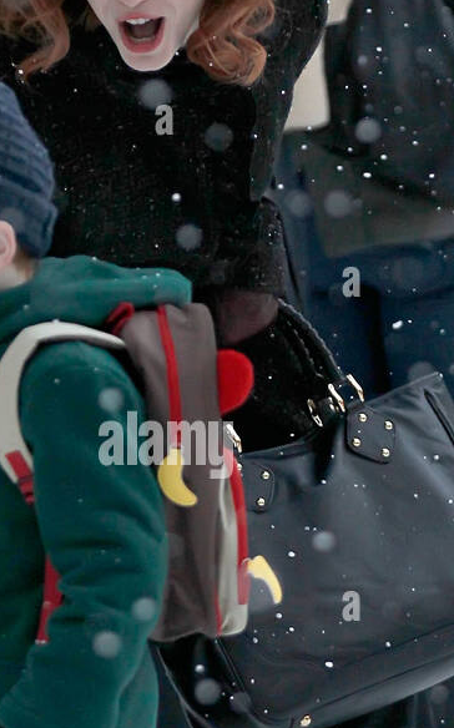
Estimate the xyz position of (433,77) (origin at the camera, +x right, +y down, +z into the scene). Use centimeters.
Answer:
(36, -50, 987)

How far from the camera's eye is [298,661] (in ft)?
23.1

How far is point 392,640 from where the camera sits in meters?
7.18

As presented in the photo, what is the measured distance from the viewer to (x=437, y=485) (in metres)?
7.45

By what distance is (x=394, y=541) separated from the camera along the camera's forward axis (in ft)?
24.0

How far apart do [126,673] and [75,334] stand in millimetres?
356

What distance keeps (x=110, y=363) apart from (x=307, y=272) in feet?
15.2

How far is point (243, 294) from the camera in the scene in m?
7.20

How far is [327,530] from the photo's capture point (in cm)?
719

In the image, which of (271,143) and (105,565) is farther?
(271,143)

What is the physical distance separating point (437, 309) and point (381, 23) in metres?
0.68

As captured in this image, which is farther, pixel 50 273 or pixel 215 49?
pixel 215 49

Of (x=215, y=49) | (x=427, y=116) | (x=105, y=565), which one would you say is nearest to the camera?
(x=105, y=565)

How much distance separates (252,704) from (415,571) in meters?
0.41

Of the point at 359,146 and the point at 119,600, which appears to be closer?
the point at 119,600

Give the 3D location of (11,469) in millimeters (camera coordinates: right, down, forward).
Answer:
(-216, 106, 5622)

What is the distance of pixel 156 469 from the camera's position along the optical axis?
576cm

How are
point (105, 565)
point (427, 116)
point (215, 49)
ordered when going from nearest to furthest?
point (105, 565) < point (215, 49) < point (427, 116)

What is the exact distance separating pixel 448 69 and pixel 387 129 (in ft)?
0.52

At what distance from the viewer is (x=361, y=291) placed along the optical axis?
10307mm

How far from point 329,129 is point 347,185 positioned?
137 mm

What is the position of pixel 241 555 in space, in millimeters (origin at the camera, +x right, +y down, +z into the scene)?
(16, 208, 6095)

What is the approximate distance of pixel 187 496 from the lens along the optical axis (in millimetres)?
5850
